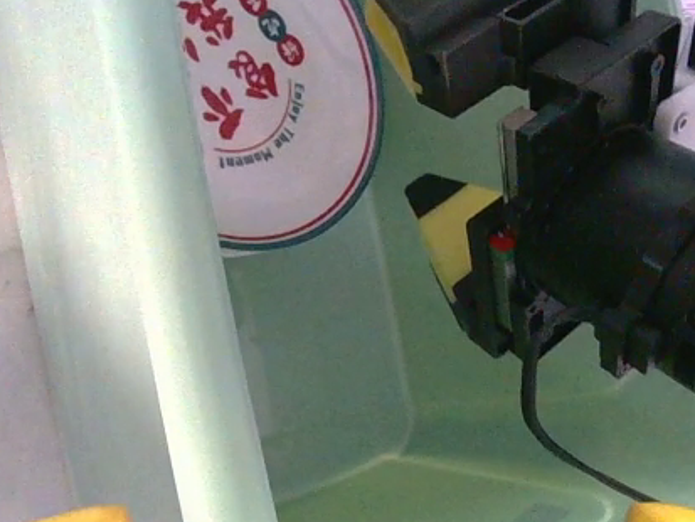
Query: Estimate the distance from the camera to the spot at pixel 286,445. (Unit: cm) Write numbers in words.
Result: thirty-four centimetres
Query: Is the plate at 271,71 further away from the camera than the spot at pixel 647,238?
Result: yes
Query: Work out how far the spot at pixel 428,61 is from the camera's viewpoint. (Unit: cm) Write numbers in words.
Result: eighteen centimetres
